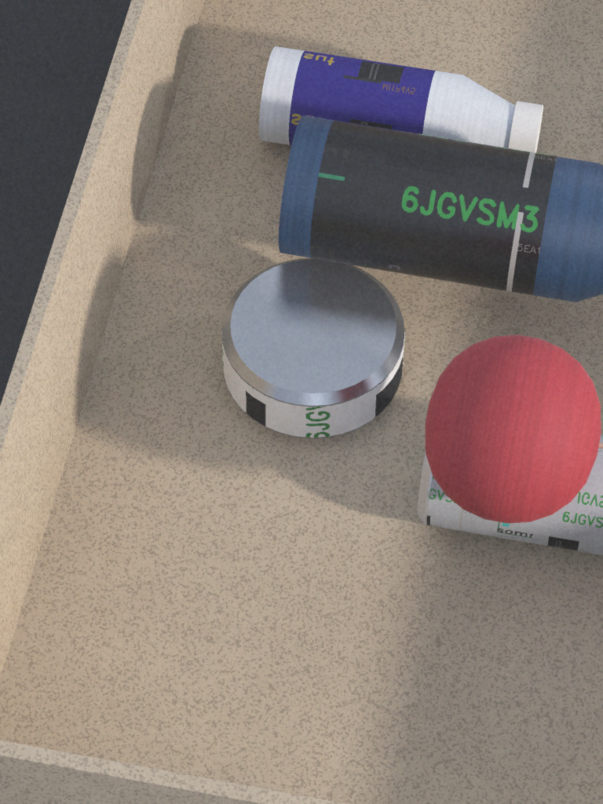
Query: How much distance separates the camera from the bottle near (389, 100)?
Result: about 1.24 meters
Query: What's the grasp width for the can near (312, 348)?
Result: about 0.08 meters
